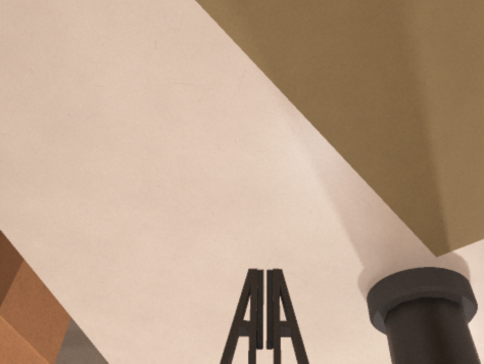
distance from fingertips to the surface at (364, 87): 15 cm
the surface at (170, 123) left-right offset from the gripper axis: 6 cm left
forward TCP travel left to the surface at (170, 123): 14 cm
